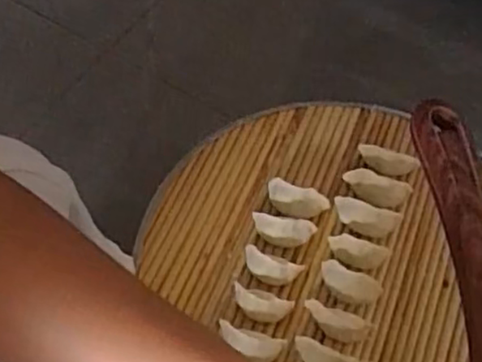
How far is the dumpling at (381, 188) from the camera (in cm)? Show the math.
Edges: (342, 176), (406, 199)
Physical size ≈ 6.6 cm
Apparent size = sqrt((406 - 342)^2 + (199 - 176)^2) = 68 px
Focal length ≈ 630 px
Distance from the camera = focal length * physical size / apparent size = 630 * 6.6 / 68 = 61.1 cm
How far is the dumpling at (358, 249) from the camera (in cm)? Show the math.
Edges: (327, 238), (387, 258)
Physical size ≈ 5.8 cm
Apparent size = sqrt((387 - 327)^2 + (258 - 238)^2) = 63 px
Distance from the camera = focal length * physical size / apparent size = 630 * 5.8 / 63 = 58.0 cm
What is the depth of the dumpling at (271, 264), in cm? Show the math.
Edges: (245, 247), (302, 271)
Physical size ≈ 5.7 cm
Apparent size = sqrt((302 - 245)^2 + (271 - 247)^2) = 62 px
Distance from the camera = focal length * physical size / apparent size = 630 * 5.7 / 62 = 57.9 cm
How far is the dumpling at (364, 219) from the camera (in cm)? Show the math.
Edges: (334, 199), (400, 221)
Physical size ≈ 6.7 cm
Apparent size = sqrt((400 - 334)^2 + (221 - 199)^2) = 70 px
Distance from the camera = focal length * physical size / apparent size = 630 * 6.7 / 70 = 60.3 cm
